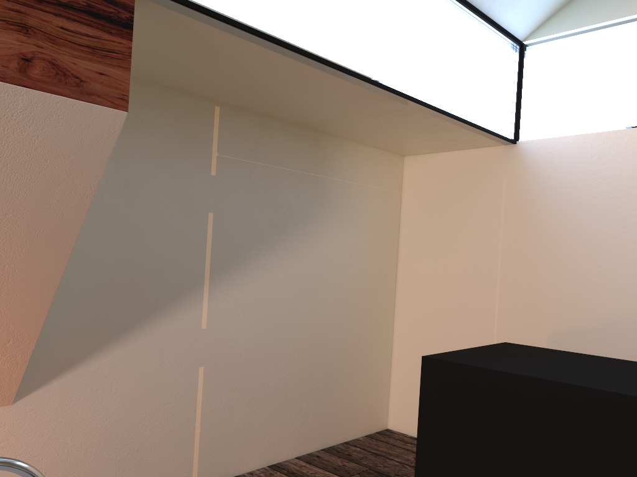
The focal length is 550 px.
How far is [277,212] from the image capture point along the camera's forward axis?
9.88 feet

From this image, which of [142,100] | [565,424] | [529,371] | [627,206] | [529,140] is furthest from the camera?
[529,140]

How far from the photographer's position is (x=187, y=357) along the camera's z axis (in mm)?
2654

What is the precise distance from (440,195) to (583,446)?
6.63 feet

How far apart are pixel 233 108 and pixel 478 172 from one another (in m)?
1.59

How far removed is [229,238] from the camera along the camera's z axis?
2.79 m

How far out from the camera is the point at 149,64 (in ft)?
7.27

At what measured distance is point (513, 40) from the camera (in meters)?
3.26

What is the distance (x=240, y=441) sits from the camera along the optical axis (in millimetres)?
2935

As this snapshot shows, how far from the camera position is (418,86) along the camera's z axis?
2635 mm

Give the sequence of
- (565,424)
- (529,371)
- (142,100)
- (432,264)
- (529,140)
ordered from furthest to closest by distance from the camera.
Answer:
(432,264), (529,140), (142,100), (529,371), (565,424)

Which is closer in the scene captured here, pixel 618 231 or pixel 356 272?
pixel 618 231

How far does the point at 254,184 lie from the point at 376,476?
5.64 ft

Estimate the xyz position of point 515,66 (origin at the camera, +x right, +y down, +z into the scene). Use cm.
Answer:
(119, -117, 332)

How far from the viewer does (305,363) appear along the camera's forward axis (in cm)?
324

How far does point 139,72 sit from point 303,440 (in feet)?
7.21

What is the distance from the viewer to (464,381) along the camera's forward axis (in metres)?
2.24

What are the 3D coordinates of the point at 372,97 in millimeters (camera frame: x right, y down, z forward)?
(245, -744, 2506)

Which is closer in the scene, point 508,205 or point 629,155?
point 629,155

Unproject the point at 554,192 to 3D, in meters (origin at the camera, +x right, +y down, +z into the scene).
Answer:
(1.33, -0.39, 3.11)

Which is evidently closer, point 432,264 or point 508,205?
point 508,205

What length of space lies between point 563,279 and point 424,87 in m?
1.33

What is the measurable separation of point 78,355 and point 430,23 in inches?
87.8
